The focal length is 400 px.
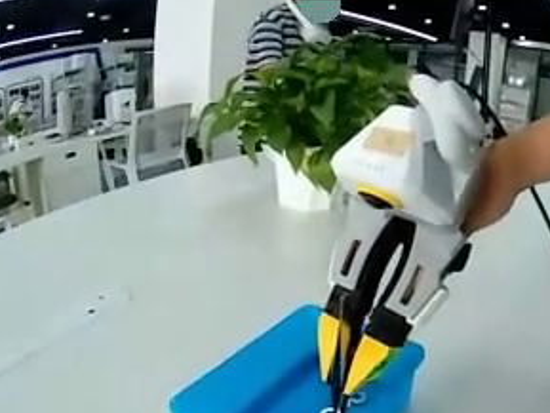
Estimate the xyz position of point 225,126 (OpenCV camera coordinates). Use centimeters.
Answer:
(-9.1, -14.0, 69.7)

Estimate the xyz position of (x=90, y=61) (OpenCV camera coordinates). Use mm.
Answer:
(-2785, -2147, 5151)

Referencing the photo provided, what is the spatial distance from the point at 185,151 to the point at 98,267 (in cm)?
219.1

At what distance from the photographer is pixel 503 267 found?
0.512 meters

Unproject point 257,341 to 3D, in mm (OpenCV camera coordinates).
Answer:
(-17, 106, 311)

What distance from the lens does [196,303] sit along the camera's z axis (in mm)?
478

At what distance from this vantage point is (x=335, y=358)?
25.4 cm

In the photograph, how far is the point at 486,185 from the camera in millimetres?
248

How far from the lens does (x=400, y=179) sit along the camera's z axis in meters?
0.189

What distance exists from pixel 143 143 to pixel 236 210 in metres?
1.981

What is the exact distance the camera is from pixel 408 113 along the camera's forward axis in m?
0.202

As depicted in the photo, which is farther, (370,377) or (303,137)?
(303,137)

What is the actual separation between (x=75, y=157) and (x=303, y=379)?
2.481 meters

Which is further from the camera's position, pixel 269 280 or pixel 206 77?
pixel 206 77

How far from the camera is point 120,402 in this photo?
0.320 m

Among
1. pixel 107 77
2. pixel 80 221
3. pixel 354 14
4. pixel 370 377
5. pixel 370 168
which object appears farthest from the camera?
pixel 107 77

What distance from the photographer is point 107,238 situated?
719 mm

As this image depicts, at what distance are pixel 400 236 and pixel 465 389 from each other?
0.531 ft

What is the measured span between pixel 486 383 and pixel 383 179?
0.784 ft

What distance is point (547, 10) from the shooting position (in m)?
3.851

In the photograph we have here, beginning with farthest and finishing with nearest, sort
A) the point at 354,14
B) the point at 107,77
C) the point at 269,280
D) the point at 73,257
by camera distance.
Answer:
the point at 107,77, the point at 354,14, the point at 73,257, the point at 269,280

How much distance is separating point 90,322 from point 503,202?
46.3 cm

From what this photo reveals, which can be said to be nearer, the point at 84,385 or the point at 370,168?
the point at 370,168
